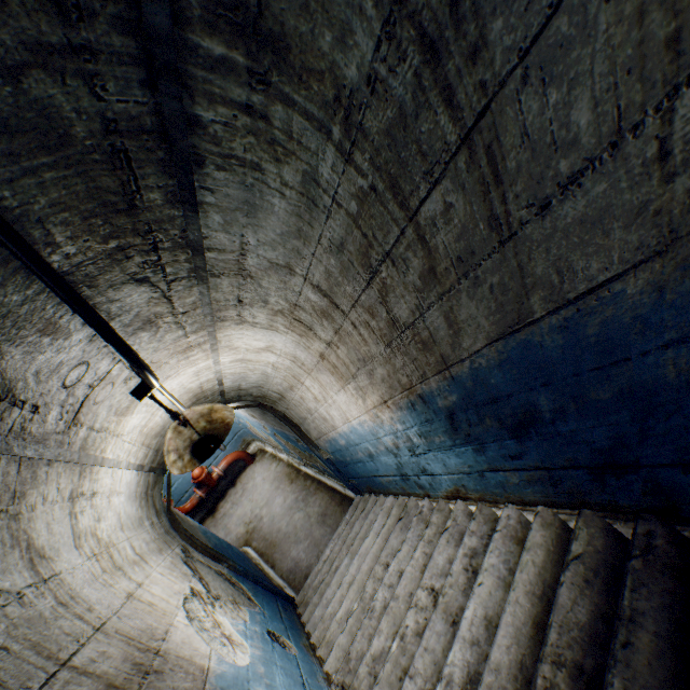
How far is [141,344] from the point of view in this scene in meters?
1.57

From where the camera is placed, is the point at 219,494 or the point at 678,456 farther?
the point at 219,494

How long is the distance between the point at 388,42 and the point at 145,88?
532 mm

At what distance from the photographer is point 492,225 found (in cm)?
103

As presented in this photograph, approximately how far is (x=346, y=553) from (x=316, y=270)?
4.01 metres

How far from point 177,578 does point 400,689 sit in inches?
66.9

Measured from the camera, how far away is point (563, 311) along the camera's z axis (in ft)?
3.60

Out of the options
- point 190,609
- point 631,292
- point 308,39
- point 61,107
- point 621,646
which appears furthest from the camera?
point 190,609

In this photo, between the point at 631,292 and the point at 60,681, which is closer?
the point at 631,292

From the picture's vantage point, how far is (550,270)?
1.02 m

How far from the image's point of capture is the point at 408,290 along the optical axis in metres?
1.43

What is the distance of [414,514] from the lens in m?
3.65

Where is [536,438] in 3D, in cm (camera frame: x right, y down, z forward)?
(94, 46, 169)

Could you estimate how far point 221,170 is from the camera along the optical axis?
3.28 feet

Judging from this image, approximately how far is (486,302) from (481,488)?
184 centimetres

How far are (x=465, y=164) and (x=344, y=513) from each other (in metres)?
5.63

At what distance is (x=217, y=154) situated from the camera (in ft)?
3.11

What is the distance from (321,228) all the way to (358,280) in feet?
1.03

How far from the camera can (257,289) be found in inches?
66.7

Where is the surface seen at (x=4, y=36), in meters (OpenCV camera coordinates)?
(-0.54, -0.49, 0.54)

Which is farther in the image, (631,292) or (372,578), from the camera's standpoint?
(372,578)

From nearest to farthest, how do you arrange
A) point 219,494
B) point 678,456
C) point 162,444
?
point 678,456, point 162,444, point 219,494

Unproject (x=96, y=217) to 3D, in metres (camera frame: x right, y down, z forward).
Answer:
(-0.66, -0.34, 0.91)
